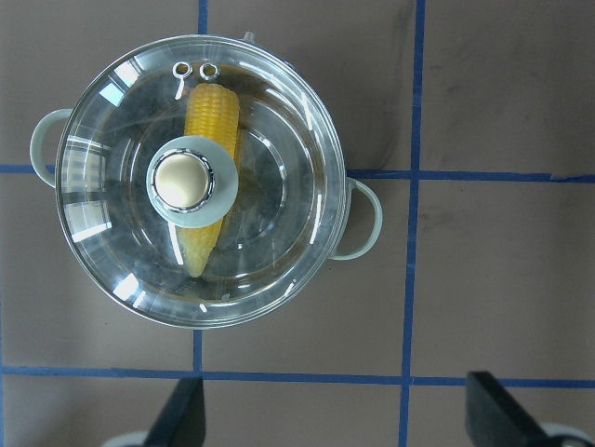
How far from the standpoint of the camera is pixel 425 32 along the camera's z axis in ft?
1.544

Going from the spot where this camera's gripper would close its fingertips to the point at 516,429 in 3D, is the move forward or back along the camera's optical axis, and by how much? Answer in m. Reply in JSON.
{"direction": "back", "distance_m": 0.048}

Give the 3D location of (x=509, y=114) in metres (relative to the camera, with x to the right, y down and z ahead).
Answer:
(0.228, -0.118, 0.474)

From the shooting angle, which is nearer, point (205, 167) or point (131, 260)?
point (205, 167)

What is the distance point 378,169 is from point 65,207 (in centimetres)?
31.2

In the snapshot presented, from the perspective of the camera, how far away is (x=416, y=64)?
0.473 metres

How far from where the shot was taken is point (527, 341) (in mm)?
491

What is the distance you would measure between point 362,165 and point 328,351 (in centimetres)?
21.6

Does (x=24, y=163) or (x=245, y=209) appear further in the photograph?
(x=24, y=163)

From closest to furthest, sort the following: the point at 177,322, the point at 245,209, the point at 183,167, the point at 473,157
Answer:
the point at 183,167 → the point at 177,322 → the point at 245,209 → the point at 473,157

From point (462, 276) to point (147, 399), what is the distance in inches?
15.42

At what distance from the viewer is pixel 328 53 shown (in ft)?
1.554

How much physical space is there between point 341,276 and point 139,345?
0.248 meters

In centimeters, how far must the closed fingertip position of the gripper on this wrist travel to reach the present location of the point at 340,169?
21.7

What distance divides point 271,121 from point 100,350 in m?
0.331

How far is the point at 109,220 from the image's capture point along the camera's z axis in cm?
37.4

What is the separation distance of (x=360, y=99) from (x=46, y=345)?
46.0cm

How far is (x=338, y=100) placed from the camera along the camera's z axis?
477mm

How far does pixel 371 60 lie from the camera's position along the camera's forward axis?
18.63 inches

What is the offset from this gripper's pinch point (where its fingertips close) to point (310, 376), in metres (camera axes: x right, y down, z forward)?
(-0.002, 0.120, 0.338)

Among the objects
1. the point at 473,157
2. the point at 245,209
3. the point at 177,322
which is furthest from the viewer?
the point at 473,157

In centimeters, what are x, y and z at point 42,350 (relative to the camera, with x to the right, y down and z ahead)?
(-30.6, 15.2, 50.1)

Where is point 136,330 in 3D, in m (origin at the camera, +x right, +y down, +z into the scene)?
(-0.193, 0.127, 0.498)

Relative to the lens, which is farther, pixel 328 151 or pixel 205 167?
pixel 328 151

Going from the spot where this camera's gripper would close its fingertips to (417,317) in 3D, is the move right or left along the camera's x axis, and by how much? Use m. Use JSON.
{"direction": "right", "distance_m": 0.120}

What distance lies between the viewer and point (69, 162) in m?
0.351

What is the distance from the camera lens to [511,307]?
0.488m
